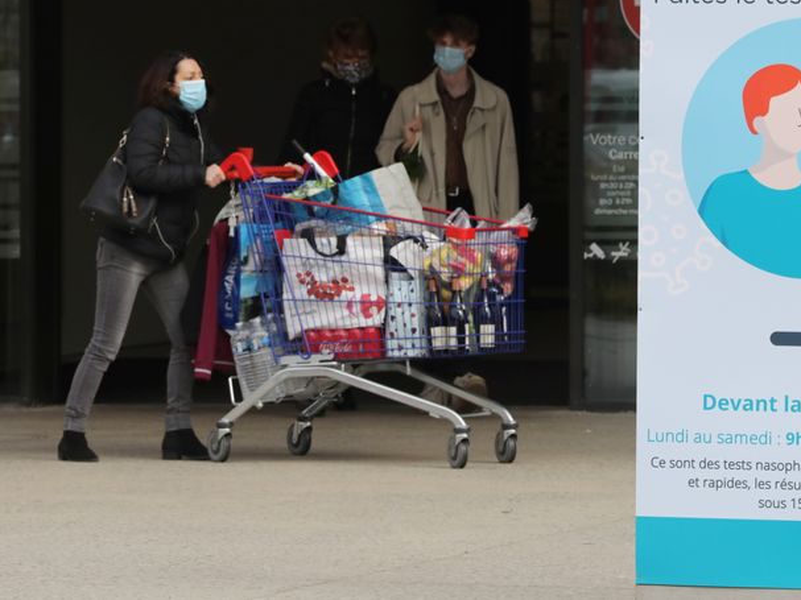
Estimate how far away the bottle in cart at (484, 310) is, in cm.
1789.1
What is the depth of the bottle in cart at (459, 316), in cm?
1775.0
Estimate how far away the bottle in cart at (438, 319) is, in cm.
1770.3
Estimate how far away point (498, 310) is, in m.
17.94
